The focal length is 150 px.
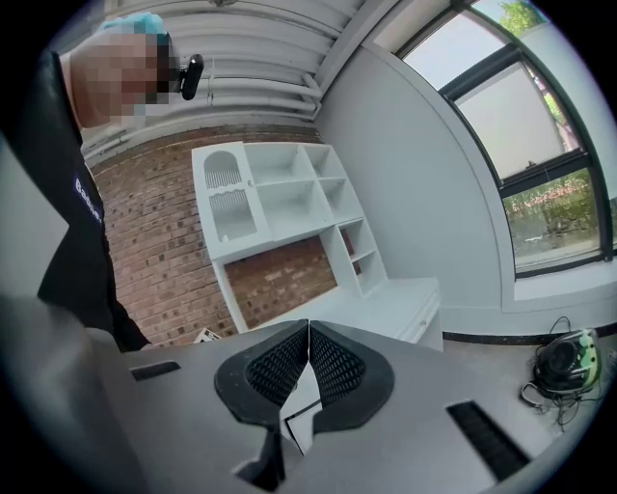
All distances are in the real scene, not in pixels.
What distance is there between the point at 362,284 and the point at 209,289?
104.6 cm

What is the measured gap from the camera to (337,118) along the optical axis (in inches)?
46.74

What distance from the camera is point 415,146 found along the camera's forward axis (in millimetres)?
768

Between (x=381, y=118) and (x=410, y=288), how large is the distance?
127.2 cm

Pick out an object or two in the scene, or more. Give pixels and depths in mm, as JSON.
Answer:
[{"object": "desk", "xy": [386, 299], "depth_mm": 725}]

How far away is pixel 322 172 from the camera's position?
1.160 metres

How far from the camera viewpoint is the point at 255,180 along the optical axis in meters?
0.940

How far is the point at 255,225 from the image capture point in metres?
0.656

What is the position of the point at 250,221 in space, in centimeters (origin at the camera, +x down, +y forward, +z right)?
(-14.6, 80.9, -34.4)

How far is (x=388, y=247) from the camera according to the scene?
1196mm

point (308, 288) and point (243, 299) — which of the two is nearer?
point (243, 299)

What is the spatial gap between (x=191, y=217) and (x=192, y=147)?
0.648 metres

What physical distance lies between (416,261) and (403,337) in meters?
0.771

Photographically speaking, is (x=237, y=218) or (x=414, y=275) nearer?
(x=237, y=218)

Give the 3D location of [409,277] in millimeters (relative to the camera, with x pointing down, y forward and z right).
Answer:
(262, 1085, 845)

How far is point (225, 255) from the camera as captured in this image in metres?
0.578

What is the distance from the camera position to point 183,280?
70.5cm
